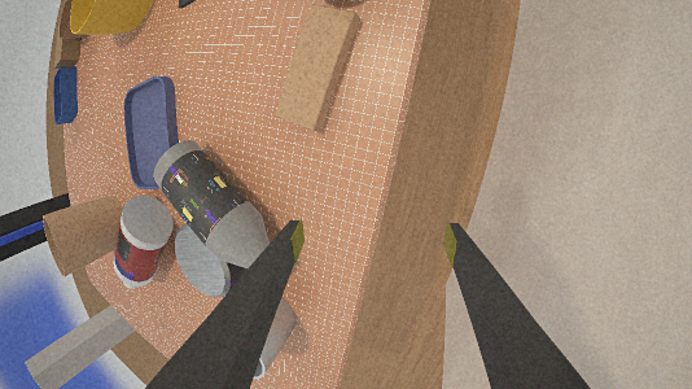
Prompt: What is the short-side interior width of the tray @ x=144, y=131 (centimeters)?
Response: 10.3 centimeters

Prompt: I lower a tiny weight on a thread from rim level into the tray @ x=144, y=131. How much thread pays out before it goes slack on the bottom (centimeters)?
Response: 1.1 centimeters

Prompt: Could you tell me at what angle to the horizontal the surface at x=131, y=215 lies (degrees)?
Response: 90°

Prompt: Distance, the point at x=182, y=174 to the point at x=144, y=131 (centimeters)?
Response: 15.3 centimeters

